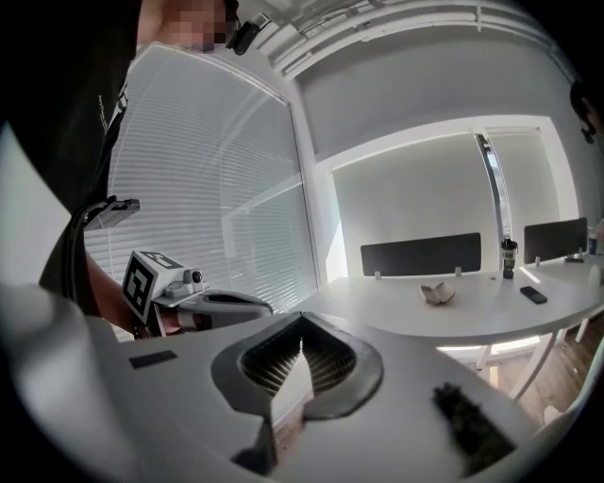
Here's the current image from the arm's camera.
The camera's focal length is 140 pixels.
**Question:** Which one is closer up, the point at x=224, y=165 or the point at x=416, y=201?
**Answer:** point at x=224, y=165

**Question:** Does the point at x=280, y=217 lie farther from the camera than the point at x=241, y=249? True or false?
**Answer:** true

**Question:** i need the depth for the point at x=278, y=300
[centimetres] Number only.
**Answer:** 70.5

**Question:** Please tell me the depth of the point at x=274, y=213 as seen from the camera. [centimetres] Number only.
**Answer:** 76.0

**Question:** Give me the range from the camera to the point at x=390, y=291. [centimetres] Number only.
**Answer:** 71.0

**Question:** Length of the straight line joining the point at x=241, y=249 and the point at x=416, y=201? [centimetres] Number only.
**Answer:** 119.3

